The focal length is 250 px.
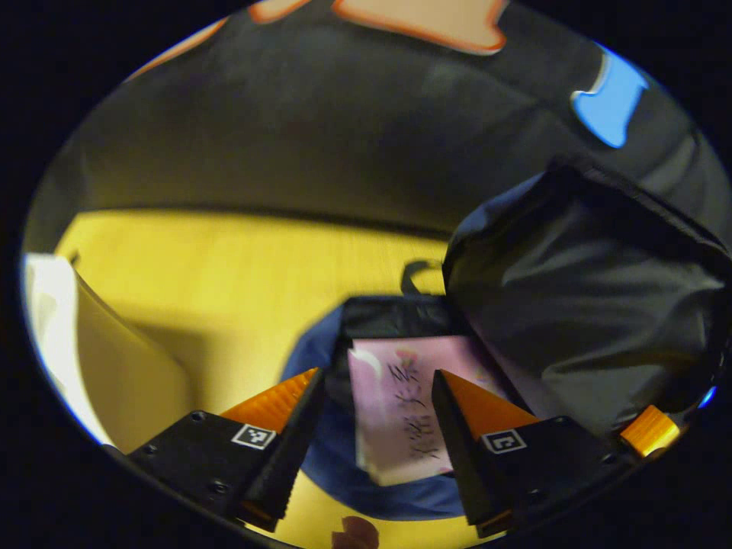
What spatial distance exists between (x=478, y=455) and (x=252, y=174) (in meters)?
0.315

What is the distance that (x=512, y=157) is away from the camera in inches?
8.30

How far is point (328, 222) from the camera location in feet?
1.241

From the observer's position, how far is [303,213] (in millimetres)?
374

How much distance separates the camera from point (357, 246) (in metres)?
0.362

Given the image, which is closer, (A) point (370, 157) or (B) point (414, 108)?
(B) point (414, 108)

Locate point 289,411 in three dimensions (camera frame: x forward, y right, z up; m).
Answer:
(0.087, -0.035, -0.067)

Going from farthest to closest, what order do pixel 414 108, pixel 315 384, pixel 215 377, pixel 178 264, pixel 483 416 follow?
1. pixel 178 264
2. pixel 215 377
3. pixel 414 108
4. pixel 315 384
5. pixel 483 416

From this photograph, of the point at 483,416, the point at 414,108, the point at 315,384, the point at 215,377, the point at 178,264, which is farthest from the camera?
the point at 178,264

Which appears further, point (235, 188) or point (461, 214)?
point (461, 214)

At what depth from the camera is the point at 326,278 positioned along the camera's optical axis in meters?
0.316

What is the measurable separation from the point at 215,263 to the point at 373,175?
0.782ft

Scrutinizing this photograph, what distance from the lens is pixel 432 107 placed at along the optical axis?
163mm

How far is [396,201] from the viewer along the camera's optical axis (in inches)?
11.86

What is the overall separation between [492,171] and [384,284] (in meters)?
0.218

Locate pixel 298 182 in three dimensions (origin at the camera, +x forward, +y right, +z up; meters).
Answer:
(0.258, -0.080, 0.121)

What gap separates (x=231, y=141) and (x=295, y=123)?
2.80 inches

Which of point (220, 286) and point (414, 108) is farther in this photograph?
point (220, 286)

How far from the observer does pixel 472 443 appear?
0.060 metres

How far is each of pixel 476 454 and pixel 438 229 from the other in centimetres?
35.9

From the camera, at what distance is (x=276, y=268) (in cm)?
30.6

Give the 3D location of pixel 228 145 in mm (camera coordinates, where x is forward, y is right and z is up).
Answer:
(186, -143, 149)

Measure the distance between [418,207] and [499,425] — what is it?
300mm
